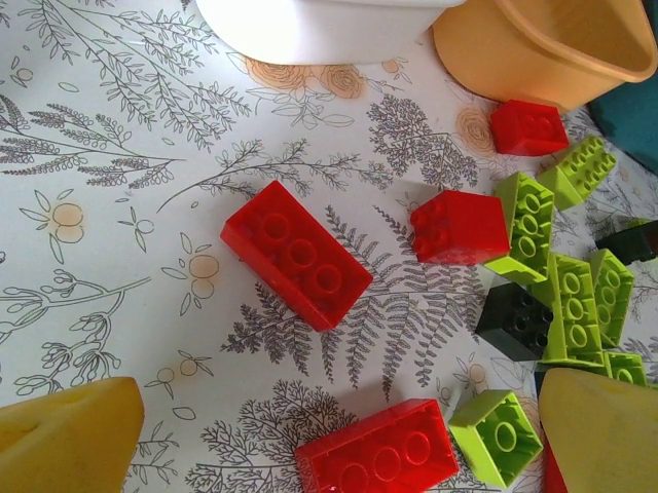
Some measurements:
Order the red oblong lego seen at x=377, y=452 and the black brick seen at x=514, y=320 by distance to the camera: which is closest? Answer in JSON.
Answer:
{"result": "red oblong lego"}
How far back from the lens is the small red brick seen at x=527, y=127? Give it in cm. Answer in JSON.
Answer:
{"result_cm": 27.0}
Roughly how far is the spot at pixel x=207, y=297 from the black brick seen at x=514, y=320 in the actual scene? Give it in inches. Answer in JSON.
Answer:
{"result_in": 6.2}
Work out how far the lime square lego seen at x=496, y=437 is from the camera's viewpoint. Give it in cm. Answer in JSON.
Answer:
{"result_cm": 18.6}
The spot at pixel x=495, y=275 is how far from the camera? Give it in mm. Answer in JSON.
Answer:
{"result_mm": 247}
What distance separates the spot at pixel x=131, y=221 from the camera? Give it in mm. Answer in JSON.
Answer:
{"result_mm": 172}
